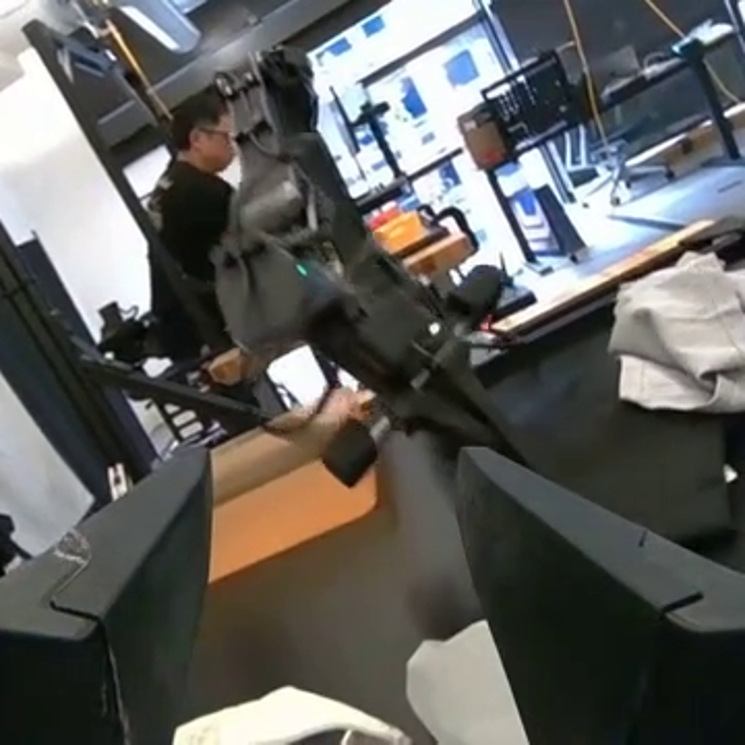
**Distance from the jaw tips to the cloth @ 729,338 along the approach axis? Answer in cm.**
32.5

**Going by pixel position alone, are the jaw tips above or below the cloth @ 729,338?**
below

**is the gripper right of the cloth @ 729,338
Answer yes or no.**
no

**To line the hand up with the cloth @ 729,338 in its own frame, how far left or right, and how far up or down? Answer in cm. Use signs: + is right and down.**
28.2, 8.3

